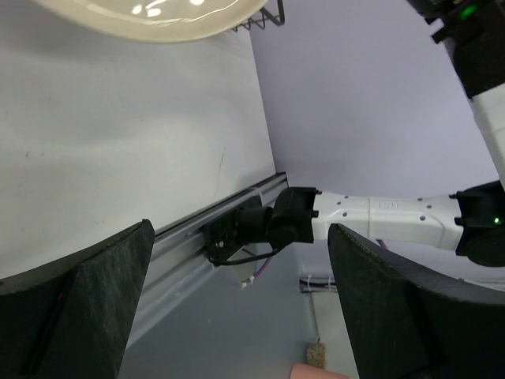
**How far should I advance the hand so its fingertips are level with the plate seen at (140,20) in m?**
around 0.101 meters

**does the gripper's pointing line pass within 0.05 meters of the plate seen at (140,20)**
no

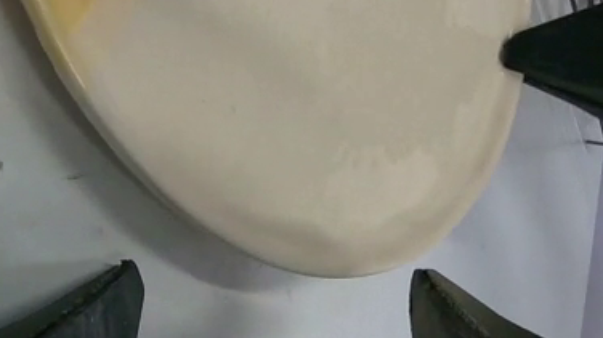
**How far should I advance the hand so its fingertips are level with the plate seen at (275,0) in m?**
around 0.069 meters

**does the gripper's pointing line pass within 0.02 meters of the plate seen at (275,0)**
no

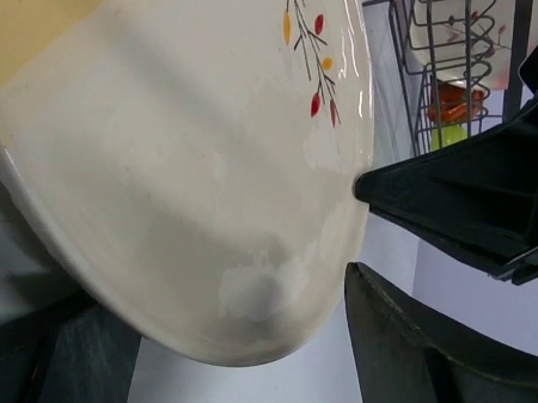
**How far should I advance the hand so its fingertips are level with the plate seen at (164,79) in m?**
around 0.039 meters

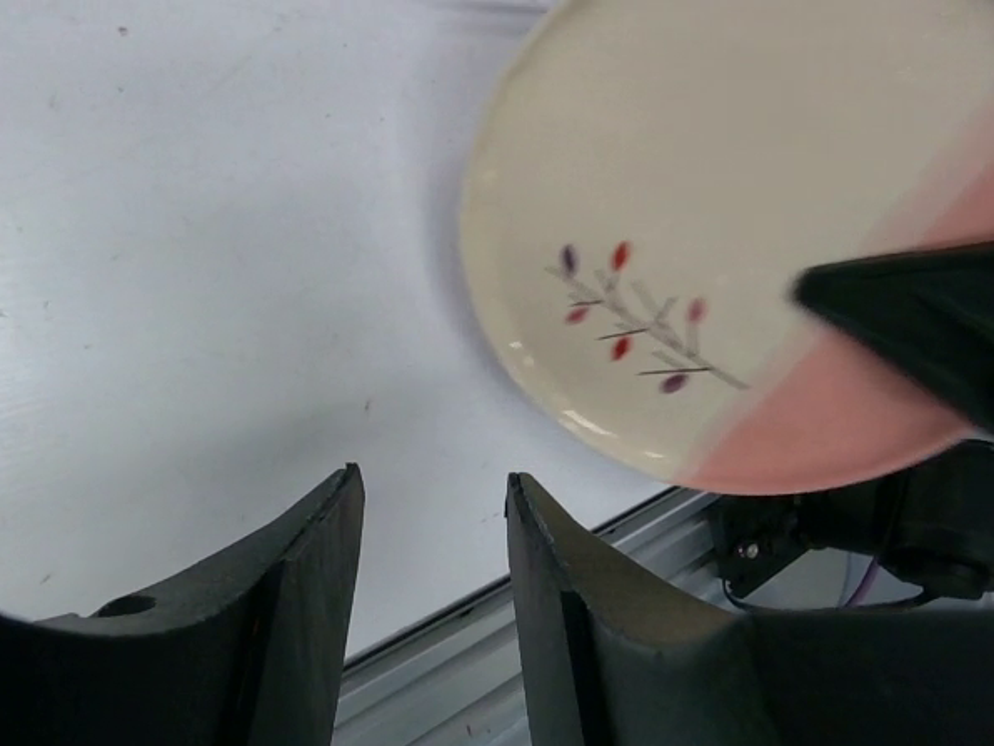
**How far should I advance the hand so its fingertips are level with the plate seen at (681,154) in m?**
around 0.134 meters

